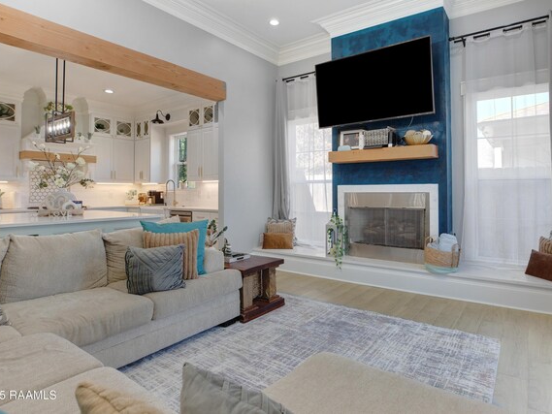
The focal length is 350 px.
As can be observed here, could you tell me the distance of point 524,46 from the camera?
3.61 metres

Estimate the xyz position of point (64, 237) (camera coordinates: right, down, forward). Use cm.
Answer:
(-151, 22, 251)

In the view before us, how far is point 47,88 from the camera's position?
20.3ft

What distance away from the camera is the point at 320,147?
17.0 ft

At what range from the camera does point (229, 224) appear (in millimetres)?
4810

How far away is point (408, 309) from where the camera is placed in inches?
129

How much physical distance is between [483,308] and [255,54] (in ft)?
14.2

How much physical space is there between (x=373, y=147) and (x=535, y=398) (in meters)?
2.97

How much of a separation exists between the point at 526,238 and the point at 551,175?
0.69 meters

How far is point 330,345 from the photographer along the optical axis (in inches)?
98.8

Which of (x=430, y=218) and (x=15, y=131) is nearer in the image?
(x=430, y=218)

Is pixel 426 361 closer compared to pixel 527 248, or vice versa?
pixel 426 361

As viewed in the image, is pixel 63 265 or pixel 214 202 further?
pixel 214 202

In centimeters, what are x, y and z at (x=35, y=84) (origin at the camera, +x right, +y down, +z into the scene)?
(-406, -207, 593)

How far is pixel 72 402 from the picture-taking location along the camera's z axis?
113cm

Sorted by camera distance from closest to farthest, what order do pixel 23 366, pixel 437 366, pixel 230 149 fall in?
pixel 23 366
pixel 437 366
pixel 230 149

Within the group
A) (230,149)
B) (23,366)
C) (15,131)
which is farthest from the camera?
(15,131)

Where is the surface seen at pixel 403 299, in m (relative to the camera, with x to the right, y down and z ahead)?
(1.33, 0.96, 3.61)

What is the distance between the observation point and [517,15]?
3.69m

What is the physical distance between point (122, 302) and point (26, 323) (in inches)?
19.1

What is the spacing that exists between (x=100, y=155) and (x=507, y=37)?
701 cm

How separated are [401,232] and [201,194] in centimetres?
400

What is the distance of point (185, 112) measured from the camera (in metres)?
6.82
